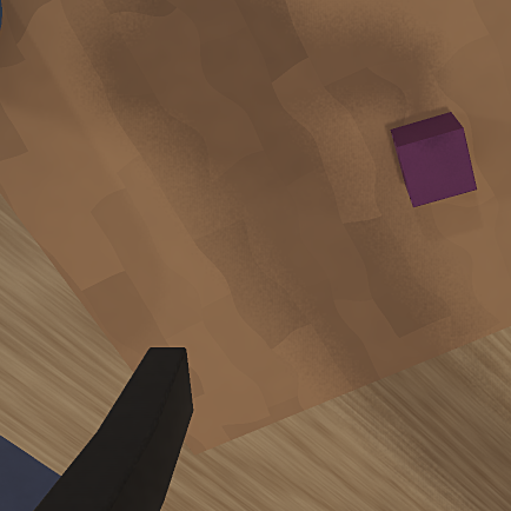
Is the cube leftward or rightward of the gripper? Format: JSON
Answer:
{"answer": "right"}
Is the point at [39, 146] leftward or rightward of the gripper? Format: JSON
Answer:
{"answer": "left"}
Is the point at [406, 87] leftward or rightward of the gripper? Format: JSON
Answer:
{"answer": "right"}
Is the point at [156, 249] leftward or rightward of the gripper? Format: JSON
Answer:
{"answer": "left"}
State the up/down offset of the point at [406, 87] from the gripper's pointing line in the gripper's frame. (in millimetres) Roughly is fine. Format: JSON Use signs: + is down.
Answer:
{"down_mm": -25}
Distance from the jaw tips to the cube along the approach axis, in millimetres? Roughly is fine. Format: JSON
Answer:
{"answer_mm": 144}
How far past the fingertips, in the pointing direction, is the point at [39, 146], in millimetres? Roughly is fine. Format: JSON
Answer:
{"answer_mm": 165}
